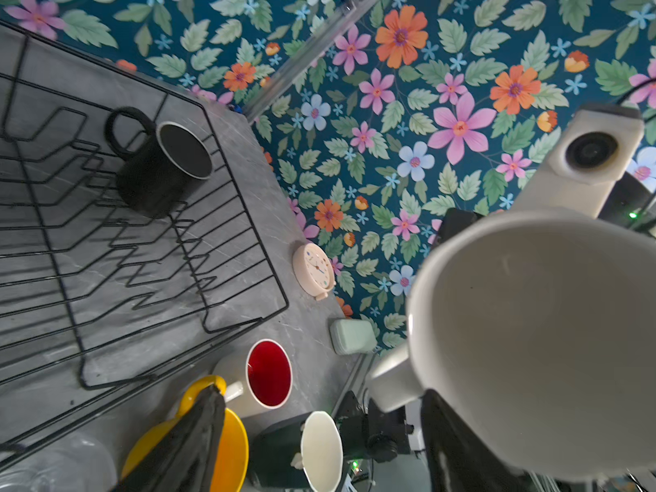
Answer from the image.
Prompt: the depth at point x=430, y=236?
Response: 28.2 inches

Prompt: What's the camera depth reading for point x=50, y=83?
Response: 14.5 inches

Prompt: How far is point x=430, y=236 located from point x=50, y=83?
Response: 29.7 inches

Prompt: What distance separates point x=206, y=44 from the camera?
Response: 22.5 inches

